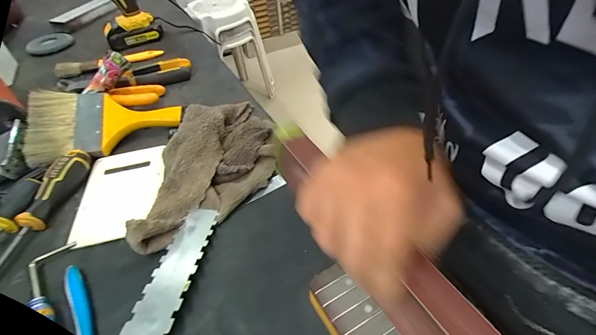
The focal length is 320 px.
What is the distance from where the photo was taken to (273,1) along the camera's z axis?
2093 millimetres

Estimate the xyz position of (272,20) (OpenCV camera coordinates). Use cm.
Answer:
(-17.0, -99.1, 215.7)

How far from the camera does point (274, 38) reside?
2.197 meters

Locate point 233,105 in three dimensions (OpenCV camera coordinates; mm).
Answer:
(-92, -88, 459)

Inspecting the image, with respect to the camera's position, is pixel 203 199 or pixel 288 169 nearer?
pixel 288 169

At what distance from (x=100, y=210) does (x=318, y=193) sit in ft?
0.917

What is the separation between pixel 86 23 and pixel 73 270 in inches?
30.66

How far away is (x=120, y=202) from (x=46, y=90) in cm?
20.8

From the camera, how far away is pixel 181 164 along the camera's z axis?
35.2 cm

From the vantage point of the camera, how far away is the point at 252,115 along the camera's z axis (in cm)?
47.1

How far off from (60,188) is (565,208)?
45.7 cm

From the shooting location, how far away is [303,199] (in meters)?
0.239

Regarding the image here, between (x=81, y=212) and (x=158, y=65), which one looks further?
(x=158, y=65)

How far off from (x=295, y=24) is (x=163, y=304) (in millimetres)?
2296

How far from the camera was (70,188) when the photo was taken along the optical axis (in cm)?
37.8

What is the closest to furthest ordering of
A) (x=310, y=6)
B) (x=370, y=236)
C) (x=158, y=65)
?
(x=370, y=236), (x=310, y=6), (x=158, y=65)

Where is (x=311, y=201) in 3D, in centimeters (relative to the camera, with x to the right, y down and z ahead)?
(0.9, 2.5, 23.3)

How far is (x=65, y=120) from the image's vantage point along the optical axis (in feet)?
1.418

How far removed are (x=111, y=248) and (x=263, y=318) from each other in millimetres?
180

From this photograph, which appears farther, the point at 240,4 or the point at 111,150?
the point at 240,4

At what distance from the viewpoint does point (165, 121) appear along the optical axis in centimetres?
45.4

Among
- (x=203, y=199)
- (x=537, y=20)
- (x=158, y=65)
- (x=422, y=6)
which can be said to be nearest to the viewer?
(x=537, y=20)

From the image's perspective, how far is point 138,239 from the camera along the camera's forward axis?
296 mm
